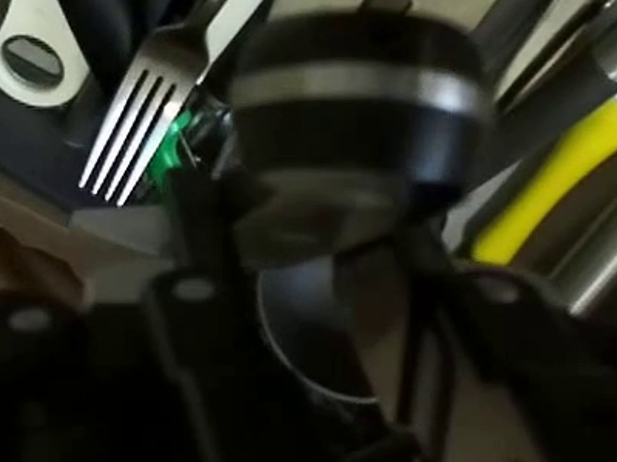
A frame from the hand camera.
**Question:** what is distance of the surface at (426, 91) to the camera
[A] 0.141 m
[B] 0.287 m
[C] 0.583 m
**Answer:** [A]

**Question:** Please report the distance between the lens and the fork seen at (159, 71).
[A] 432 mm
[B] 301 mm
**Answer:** [A]

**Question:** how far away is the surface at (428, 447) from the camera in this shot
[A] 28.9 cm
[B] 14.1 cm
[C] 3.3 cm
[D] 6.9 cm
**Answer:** [B]

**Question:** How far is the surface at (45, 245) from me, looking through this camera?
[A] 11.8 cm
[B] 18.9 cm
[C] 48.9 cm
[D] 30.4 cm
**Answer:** [C]

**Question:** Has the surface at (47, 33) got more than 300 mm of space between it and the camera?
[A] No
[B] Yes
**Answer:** [B]

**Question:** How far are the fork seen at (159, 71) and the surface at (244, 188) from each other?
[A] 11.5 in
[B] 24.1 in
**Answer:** [A]

